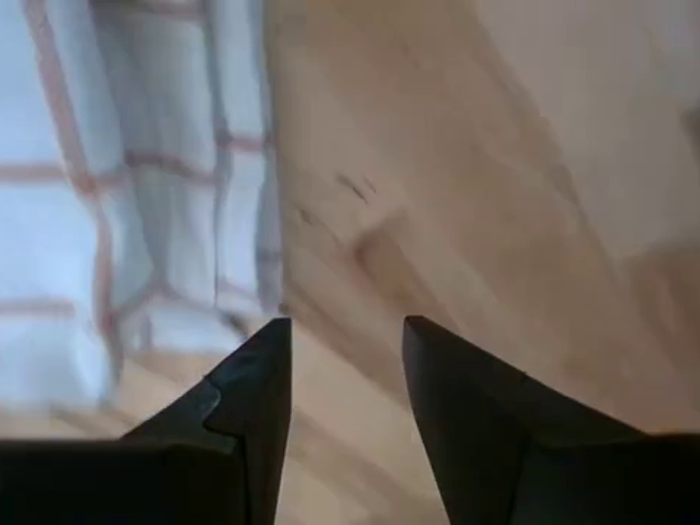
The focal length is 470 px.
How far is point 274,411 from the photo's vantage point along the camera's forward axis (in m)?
0.076

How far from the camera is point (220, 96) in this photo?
15.2 centimetres

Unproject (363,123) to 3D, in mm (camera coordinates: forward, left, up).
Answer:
(165, -4, 48)

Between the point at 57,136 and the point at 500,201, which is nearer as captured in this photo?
the point at 57,136

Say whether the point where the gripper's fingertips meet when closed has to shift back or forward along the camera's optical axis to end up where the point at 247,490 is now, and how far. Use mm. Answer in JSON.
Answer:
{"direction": "back", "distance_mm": 50}

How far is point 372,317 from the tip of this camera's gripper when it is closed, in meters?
0.118

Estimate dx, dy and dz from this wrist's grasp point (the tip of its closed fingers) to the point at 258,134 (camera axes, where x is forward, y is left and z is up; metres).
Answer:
(0.051, 0.031, 0.063)

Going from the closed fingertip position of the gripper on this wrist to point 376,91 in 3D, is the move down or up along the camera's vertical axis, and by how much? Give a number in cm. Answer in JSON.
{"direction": "up", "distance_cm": 7.6}

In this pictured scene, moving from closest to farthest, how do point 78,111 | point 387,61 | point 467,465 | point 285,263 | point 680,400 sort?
point 467,465
point 78,111
point 387,61
point 285,263
point 680,400

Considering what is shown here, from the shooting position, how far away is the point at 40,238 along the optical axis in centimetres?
14.7

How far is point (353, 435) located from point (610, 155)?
0.209 meters

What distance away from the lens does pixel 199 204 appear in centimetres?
17.4

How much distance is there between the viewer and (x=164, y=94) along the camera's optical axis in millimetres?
153

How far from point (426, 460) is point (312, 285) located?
16.9cm

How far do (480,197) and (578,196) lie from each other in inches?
1.42

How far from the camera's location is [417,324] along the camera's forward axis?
103 mm

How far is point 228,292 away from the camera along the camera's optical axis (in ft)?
0.635

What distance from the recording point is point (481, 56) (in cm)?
15.2

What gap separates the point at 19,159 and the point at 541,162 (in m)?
0.172

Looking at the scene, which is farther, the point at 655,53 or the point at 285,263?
the point at 285,263

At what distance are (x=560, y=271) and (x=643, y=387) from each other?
10.2 centimetres

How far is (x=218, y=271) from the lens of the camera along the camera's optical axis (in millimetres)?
187

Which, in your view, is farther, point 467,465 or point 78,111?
point 78,111

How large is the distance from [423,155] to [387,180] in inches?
0.63

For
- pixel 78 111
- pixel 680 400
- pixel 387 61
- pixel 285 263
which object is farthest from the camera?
pixel 680 400

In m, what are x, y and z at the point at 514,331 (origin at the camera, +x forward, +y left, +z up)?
(0.234, -0.078, -0.033)

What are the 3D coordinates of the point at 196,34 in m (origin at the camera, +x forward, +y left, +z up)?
(0.141, 0.048, 0.070)
